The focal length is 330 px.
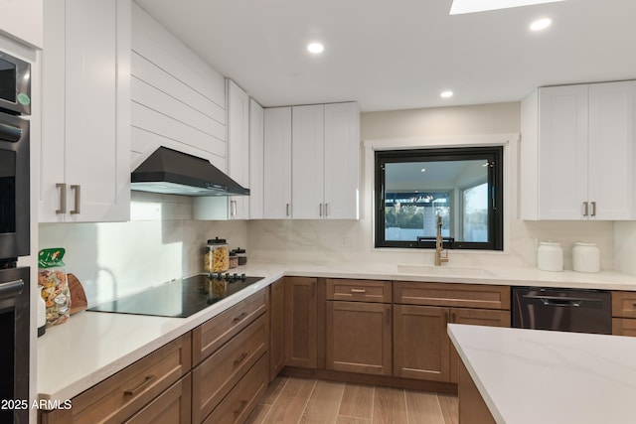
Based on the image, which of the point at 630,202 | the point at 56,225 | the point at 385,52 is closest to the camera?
the point at 56,225

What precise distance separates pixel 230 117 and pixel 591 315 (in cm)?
293

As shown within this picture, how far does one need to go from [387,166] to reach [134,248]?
234cm

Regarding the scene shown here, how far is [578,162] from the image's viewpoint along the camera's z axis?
8.34 feet

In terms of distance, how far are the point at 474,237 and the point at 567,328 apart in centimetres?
104

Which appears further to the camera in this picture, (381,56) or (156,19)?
(381,56)

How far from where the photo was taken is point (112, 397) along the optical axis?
1.07m

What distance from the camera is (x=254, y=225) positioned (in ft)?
11.3

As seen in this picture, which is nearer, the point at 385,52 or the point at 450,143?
the point at 385,52

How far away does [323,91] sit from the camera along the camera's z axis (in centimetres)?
272

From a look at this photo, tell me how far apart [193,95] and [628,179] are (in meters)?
3.17

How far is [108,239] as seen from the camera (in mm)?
1760

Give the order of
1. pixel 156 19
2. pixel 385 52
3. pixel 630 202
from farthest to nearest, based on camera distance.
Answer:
pixel 630 202 > pixel 385 52 > pixel 156 19

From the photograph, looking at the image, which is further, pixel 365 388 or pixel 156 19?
pixel 365 388

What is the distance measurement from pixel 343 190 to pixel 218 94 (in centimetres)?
130

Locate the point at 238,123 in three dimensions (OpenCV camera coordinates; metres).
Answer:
(-0.63, -0.71, 2.63)

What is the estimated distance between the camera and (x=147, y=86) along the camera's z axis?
165cm

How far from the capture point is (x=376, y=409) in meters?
2.33

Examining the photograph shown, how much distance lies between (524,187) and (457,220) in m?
0.62

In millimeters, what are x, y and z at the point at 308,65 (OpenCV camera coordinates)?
(-65, -1006, 2244)

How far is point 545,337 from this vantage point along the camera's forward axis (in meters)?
1.18

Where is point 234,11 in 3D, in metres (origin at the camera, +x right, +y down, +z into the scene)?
(-0.43, -1.02, 1.67)

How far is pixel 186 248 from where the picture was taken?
2.44 m
